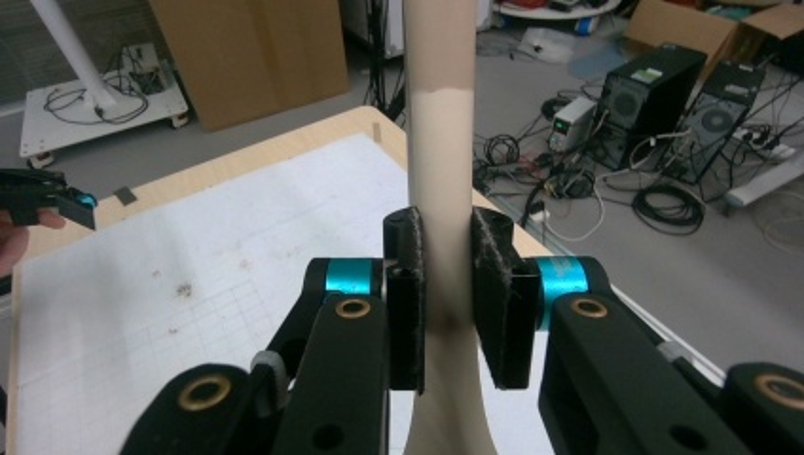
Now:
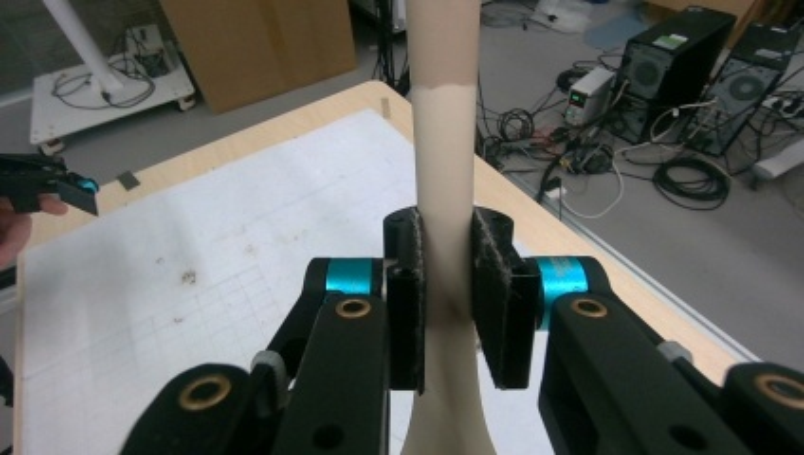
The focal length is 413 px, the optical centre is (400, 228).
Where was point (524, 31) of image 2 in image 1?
[511, 60]
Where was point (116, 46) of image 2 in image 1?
[112, 63]
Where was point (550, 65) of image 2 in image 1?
[536, 93]
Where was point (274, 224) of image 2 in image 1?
[267, 241]
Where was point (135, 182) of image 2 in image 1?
[132, 198]
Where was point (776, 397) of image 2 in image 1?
on the gripper
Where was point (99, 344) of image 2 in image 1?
[94, 353]
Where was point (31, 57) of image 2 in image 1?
[24, 72]
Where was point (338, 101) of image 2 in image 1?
[331, 124]
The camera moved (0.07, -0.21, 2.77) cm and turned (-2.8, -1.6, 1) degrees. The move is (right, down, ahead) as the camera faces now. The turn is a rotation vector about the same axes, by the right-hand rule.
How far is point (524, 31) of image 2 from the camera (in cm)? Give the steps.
In image 1: (511, 60)
Lens distortion: small
With the camera's turn undone = (511, 60) rotated by (2.8, 1.6, -1) degrees = (523, 32)
Disparity in x = 523 - 524 = -1 px, too small to triangulate
Depth by eye ≈ 227.0 cm
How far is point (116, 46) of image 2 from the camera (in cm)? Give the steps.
In image 1: (112, 63)
Lens distortion: small
With the camera's turn undone = (112, 63) rotated by (2.8, 1.6, -1) degrees = (120, 48)
Disparity in x = 120 - 116 = 4 px, too small to triangulate
Depth by eye ≈ 214.7 cm
